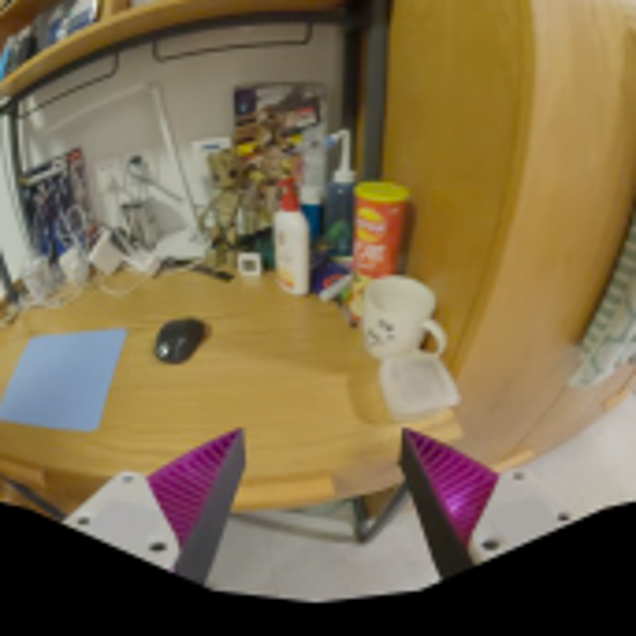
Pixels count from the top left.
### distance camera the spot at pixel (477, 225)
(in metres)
About 0.304 m

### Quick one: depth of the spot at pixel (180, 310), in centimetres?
About 54.4 cm

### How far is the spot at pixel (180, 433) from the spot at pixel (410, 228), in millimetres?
About 431 mm

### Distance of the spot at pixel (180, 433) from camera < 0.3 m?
No

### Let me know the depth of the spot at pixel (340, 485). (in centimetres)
About 35.8 cm

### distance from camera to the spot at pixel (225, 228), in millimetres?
About 641 mm

